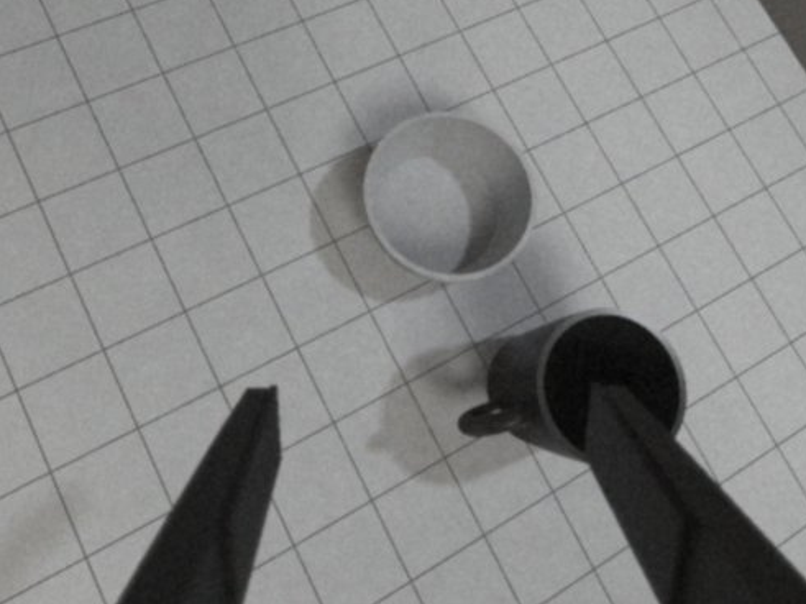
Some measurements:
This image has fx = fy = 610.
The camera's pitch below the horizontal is 78 degrees.
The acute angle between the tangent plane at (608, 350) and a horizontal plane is 87 degrees.
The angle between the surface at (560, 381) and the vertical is 90 degrees.
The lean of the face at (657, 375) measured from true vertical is 1 degree.
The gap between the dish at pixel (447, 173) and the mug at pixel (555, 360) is 4 centimetres.
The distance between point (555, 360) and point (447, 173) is 13 centimetres.
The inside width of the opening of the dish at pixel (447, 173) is 9 centimetres.
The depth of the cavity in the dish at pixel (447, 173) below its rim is 4 centimetres.
